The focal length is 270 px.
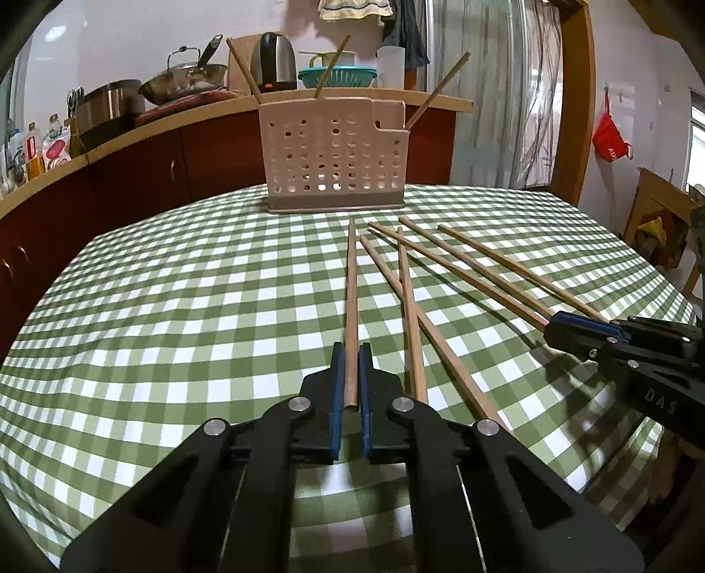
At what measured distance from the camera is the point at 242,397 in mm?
132

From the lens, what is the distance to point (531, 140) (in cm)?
145.3

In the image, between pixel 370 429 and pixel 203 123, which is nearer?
pixel 370 429

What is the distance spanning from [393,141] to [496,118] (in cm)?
159.6

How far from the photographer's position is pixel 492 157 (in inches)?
57.52

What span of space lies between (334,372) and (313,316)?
90 mm

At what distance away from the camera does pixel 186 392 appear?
129 mm

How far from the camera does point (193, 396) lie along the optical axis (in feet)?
0.418

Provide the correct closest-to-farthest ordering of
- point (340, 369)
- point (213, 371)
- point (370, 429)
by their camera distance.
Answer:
point (370, 429) < point (340, 369) < point (213, 371)

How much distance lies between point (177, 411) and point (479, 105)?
1.871 meters

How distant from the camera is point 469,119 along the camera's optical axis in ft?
4.360

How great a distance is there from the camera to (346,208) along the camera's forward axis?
33.7 centimetres

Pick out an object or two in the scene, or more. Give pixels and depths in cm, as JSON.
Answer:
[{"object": "checked bench", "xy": [176, 308], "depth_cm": 18.8}, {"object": "perforated holder", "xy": [334, 154], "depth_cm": 29.6}, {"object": "kitchen counter", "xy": [141, 134], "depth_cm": 46.1}]

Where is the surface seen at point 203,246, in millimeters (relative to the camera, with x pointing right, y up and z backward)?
(-167, 43, -271)

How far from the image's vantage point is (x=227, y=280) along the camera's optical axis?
21.9 centimetres

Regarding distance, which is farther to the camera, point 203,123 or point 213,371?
point 203,123

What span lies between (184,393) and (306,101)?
0.299m

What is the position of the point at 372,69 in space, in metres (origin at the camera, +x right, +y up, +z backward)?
(0.071, 0.729, -0.710)
